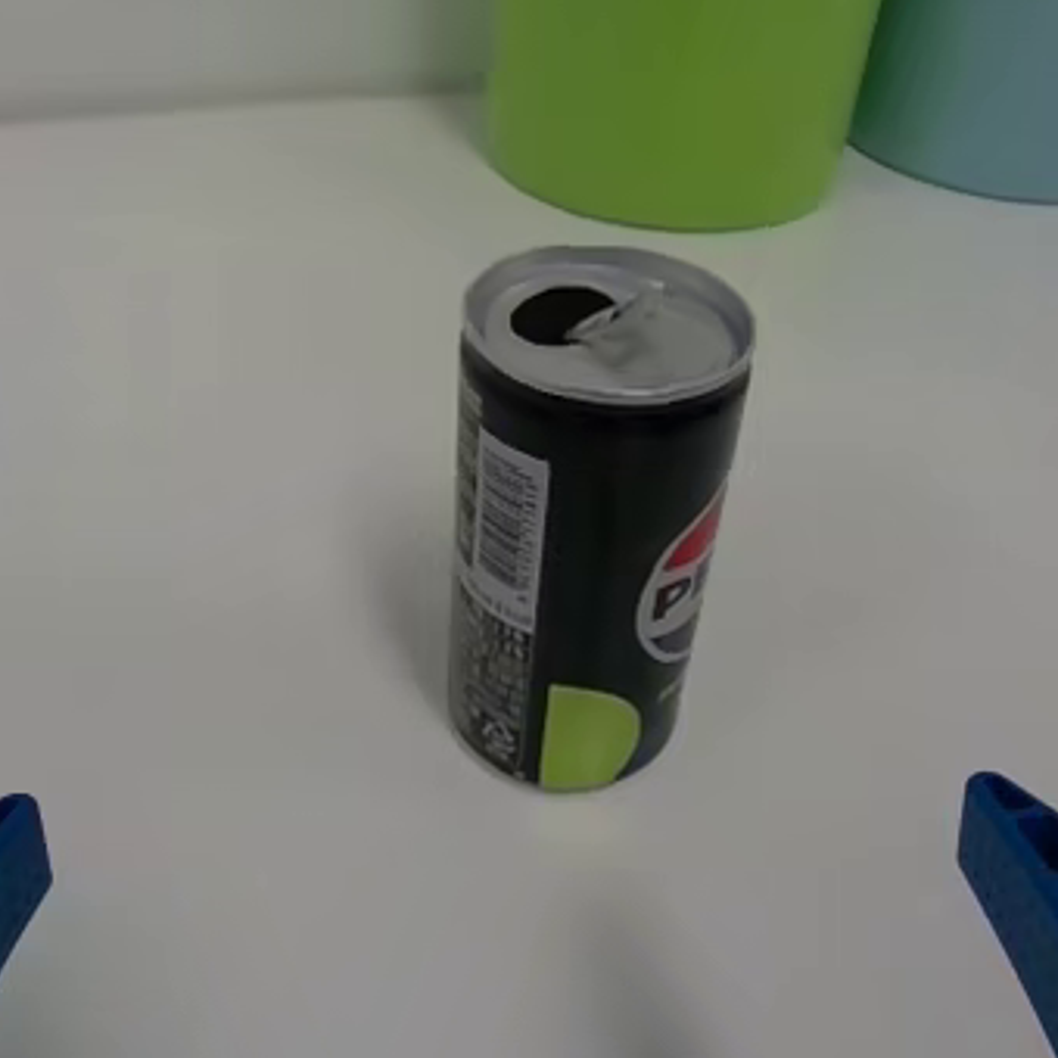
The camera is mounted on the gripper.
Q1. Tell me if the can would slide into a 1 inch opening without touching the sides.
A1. No.

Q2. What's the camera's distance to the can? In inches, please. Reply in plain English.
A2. Around 8.0 inches.

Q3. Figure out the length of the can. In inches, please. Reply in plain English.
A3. Roughly 4.4 inches at its longest.

